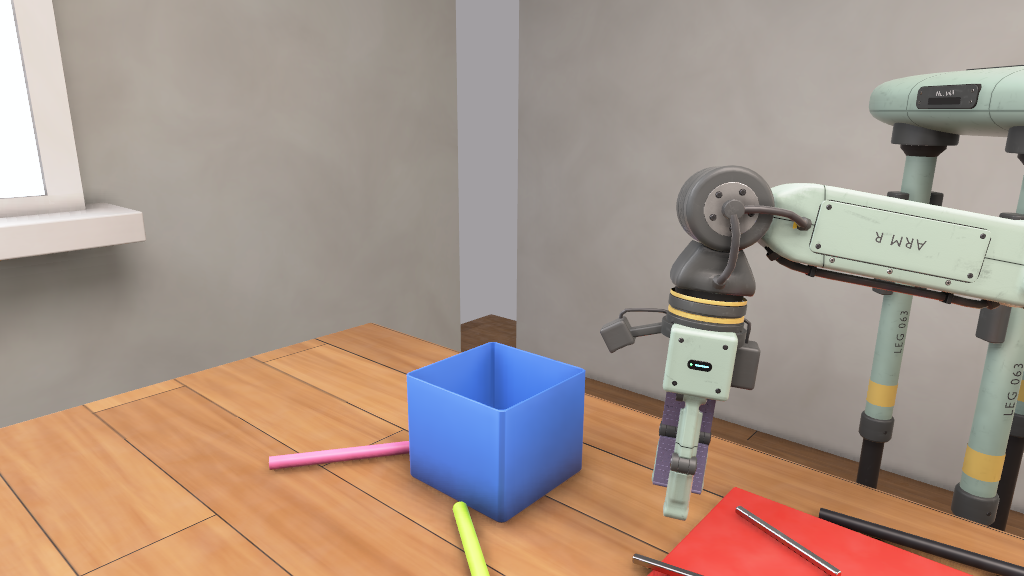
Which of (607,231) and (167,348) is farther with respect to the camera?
(607,231)

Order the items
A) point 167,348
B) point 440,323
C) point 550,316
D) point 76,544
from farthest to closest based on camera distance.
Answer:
point 550,316
point 440,323
point 167,348
point 76,544

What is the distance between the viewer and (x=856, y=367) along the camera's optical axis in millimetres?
2213

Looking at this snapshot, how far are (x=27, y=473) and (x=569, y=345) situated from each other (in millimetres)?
2376

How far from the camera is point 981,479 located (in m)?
0.920

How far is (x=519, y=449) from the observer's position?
27.09 inches

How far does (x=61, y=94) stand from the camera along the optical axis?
1.464m

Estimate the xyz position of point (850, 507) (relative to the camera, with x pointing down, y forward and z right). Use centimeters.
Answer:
(24.2, 72.6, 37.3)

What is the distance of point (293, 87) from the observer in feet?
6.553

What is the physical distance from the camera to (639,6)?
8.102 ft

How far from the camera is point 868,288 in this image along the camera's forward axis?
214.2cm

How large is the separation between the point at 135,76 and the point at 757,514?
173.4 cm

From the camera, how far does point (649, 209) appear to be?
2.606 metres

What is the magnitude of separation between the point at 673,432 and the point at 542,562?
179 millimetres

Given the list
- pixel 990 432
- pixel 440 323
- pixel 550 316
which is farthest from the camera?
pixel 550 316

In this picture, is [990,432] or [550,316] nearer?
[990,432]

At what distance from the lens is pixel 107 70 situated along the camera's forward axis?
1.618m

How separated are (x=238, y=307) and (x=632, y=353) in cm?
157.2

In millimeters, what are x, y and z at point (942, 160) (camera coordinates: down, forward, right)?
(-376, 1944, 1269)

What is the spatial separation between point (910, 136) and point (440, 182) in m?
1.751

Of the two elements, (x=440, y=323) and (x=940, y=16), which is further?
(x=440, y=323)

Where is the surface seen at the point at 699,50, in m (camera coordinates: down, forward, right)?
(-0.847, 2.353, 0.669)

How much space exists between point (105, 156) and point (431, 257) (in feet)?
3.829
